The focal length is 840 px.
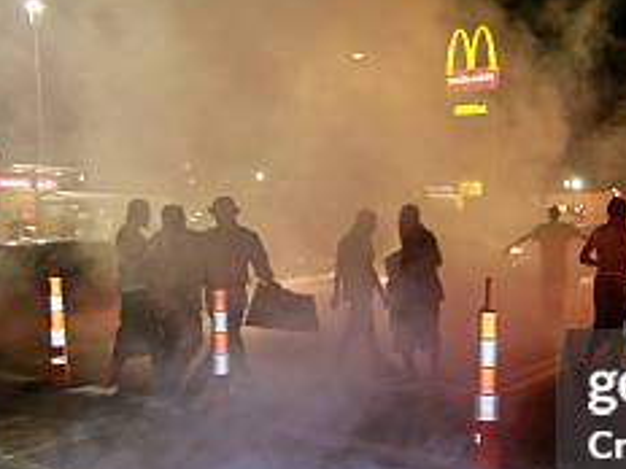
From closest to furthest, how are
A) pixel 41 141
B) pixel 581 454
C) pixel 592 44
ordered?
pixel 581 454 < pixel 41 141 < pixel 592 44

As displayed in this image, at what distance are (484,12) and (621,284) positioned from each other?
7.02 m

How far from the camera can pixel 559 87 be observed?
47.9 feet

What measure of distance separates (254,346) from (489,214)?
386 inches

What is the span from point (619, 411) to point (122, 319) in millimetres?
3307

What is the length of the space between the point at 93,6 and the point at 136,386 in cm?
290

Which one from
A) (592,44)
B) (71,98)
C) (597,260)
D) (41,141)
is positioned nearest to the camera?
(597,260)

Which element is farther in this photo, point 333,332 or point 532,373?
point 333,332

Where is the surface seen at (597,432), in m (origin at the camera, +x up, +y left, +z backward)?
(-1.14, -1.64, -4.68)

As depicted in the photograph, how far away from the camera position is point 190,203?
15.3 m

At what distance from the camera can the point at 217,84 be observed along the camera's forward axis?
833cm

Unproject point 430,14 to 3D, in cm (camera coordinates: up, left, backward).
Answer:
(287, -156, -1087)

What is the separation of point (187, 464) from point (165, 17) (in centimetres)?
394

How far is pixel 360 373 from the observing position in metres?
6.35

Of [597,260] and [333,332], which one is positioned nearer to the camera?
[597,260]

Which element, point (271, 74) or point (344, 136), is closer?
point (271, 74)

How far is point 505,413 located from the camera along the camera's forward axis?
5051 millimetres

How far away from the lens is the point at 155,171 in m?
10.9

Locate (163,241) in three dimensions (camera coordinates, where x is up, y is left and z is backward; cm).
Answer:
(-4, 97, -572)

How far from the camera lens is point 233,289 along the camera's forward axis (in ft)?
19.8

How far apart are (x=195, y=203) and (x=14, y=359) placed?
8.12 m

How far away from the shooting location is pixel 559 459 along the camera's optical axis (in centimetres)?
411

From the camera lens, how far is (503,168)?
15.7 metres
